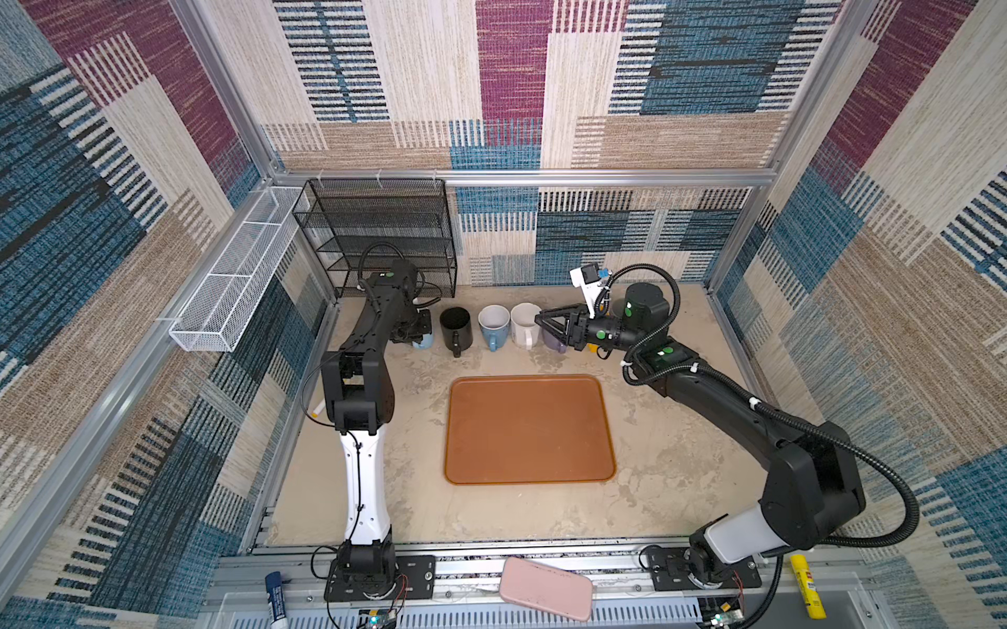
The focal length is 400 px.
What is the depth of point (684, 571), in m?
0.746
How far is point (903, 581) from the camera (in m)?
0.688
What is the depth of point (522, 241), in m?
1.150
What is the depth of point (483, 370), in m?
1.054
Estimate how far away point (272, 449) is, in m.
0.958
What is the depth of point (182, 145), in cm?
70.8
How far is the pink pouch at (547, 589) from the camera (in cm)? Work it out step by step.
Real size ≈ 16.8 cm
Edges: (501, 577), (593, 601)
Size in pixels = √((593 − 501)² + (601 − 577)²) = 95 px
Depth = focal length × real size ÷ size in pixels = 400 × 16.8 ÷ 95 = 70.7 cm
